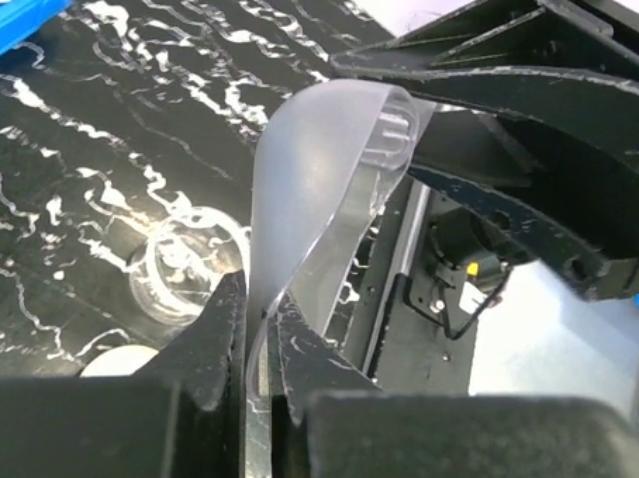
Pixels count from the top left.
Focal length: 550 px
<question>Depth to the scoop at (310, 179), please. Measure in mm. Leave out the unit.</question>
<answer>138</answer>
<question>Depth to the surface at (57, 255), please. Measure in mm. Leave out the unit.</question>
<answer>405</answer>
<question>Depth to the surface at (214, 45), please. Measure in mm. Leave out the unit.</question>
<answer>558</answer>
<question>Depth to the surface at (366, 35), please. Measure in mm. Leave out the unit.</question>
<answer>706</answer>
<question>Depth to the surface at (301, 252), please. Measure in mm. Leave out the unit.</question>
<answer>128</answer>
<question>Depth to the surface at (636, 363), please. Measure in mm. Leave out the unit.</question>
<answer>807</answer>
